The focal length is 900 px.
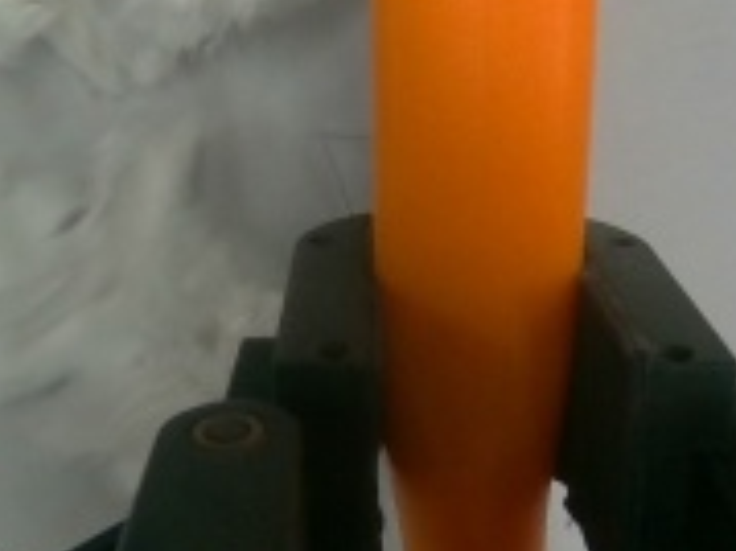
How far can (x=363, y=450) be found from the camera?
7.8cm

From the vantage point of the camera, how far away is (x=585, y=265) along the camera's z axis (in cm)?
9.4

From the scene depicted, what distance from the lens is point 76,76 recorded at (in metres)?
0.157

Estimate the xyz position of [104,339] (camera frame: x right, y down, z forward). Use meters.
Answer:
(-0.046, 0.011, 0.158)

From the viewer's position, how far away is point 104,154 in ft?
0.517

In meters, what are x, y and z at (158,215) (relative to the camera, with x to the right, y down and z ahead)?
(-0.037, -0.011, 0.157)

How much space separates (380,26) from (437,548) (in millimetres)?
55

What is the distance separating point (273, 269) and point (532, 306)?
3.01 inches

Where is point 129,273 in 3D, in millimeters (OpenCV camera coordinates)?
(-41, 0, 157)

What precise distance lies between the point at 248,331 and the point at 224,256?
0.044ft

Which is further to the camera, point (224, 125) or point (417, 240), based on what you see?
point (224, 125)

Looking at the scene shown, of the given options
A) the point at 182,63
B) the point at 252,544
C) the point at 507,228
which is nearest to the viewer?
the point at 252,544

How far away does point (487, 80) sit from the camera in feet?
0.270

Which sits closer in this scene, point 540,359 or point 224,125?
point 540,359

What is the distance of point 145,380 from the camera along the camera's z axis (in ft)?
0.521

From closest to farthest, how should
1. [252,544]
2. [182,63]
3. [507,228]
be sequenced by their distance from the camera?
[252,544] < [507,228] < [182,63]

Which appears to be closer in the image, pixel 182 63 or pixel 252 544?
pixel 252 544

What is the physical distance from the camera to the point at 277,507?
6.4 cm

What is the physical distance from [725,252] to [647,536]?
0.096m

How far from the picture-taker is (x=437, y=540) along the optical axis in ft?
0.317

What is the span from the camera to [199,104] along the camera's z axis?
159mm

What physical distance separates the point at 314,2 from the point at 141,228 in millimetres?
50

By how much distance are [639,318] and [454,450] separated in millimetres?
24
